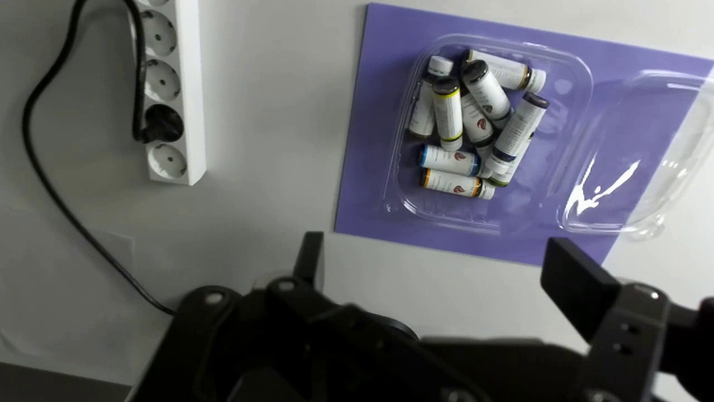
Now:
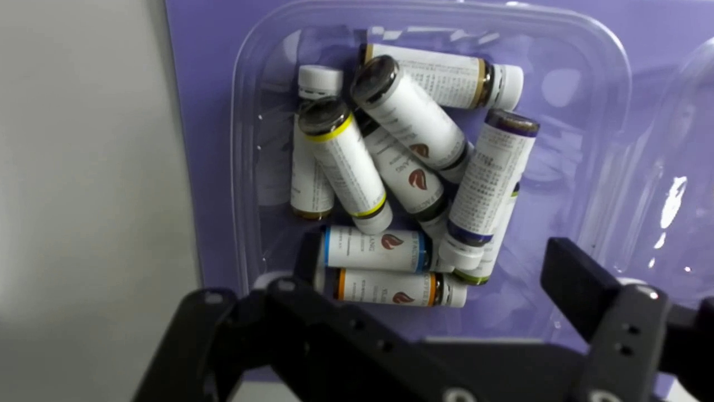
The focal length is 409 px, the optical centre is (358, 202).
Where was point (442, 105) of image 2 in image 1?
[502, 86]
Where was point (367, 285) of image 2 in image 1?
[441, 179]
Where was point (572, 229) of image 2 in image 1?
[555, 159]
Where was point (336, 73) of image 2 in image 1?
[451, 63]
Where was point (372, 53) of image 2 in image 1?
[472, 56]
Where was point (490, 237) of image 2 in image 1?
[514, 157]
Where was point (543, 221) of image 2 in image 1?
[543, 155]
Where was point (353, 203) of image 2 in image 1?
[447, 132]
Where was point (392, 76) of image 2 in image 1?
[485, 71]
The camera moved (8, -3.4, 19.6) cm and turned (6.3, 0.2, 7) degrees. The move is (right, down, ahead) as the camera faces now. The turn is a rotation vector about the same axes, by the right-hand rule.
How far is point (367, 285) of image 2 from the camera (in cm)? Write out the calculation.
In image 1: (441, 179)
Lens distortion: small
Without the rotation = (441, 179) rotated by (-6.3, -0.2, -7) degrees = (439, 214)
Disparity in x = 439 - 367 = 72 px
Pixels from centre = 439 - 358 = 81 px
Depth = (focal length * move right - pixels from centre * move ahead) / disparity = (409 * 8 - 81 * 19.6) / 72 = (3272 - 1587.6) / 72 = 1684.4 / 72 = 23.4 cm
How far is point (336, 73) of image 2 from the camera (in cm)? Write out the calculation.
In image 1: (451, 63)
Lens distortion: small
Without the rotation = (451, 63) rotated by (-6.3, -0.2, -7) degrees = (432, 102)
Disparity in x = 432 - 336 = 96 px
Pixels from centre = 432 - 358 = 74 px
Depth = (focal length * move right - pixels from centre * move ahead) / disparity = (409 * 8 - 74 * 19.6) / 96 = (3272 - 1450.4) / 96 = 1821.6 / 96 = 19.0 cm
